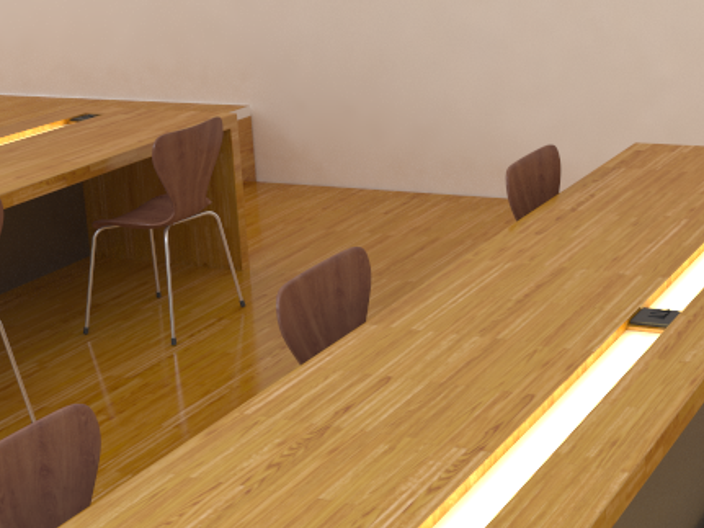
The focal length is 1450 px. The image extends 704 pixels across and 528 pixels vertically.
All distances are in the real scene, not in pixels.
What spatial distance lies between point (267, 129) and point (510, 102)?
1.28 metres

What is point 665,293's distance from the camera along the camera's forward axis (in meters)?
3.18

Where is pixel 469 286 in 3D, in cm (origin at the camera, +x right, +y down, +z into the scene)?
(27, 5, 326)

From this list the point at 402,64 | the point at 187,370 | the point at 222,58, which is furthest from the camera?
the point at 222,58

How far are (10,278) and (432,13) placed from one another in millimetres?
2140

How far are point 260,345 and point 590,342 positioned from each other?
2091 millimetres

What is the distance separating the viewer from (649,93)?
5.98 meters

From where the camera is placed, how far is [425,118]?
257 inches

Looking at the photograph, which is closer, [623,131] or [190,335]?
[190,335]

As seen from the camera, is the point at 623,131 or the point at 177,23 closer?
the point at 623,131

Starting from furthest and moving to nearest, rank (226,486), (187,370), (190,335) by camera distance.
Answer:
(190,335) → (187,370) → (226,486)

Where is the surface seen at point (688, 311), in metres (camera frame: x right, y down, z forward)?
(0.70, 0.10, 2.99)

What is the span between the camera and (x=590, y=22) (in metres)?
6.02

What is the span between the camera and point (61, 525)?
228 centimetres

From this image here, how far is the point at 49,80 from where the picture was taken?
7526 mm

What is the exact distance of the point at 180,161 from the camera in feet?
15.8

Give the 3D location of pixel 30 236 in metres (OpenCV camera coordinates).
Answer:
(-1.22, -0.11, 5.67)

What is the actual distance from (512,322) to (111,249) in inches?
126

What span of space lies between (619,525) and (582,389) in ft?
1.43

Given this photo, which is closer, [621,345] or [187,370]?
[621,345]

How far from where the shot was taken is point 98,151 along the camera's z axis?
16.3 feet

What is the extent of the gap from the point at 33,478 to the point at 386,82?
14.3 feet

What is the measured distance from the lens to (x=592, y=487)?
2.24m
